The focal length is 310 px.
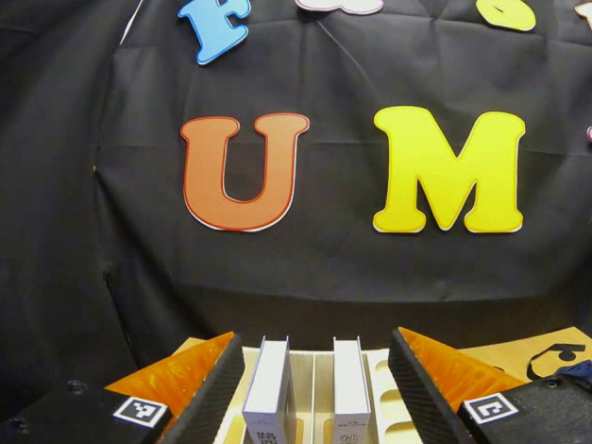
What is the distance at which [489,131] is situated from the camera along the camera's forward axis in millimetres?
453

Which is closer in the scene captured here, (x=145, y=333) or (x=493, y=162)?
(x=493, y=162)

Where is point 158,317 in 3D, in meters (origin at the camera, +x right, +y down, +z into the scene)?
(-0.364, 0.286, 0.688)

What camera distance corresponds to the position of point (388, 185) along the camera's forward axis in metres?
0.519

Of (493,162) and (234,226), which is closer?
(493,162)

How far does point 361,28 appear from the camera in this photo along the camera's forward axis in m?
0.503

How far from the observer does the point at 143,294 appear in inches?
26.38

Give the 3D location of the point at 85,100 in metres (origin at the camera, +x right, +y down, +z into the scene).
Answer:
(-0.531, -0.324, 0.541)

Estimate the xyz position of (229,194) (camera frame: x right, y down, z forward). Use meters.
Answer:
(-0.133, -0.062, 0.584)

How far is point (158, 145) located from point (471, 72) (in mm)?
689

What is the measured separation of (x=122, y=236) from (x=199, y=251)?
0.212 metres

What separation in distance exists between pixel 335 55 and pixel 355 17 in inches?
5.28

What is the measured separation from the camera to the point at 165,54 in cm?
59.6

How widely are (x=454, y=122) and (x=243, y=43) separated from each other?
50.0 cm

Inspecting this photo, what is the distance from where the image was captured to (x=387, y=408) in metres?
0.271

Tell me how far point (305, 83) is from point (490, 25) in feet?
1.587

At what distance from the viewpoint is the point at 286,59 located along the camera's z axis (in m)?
0.544

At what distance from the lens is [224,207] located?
1.927 feet

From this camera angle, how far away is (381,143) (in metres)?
0.516

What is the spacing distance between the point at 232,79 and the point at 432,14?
492mm
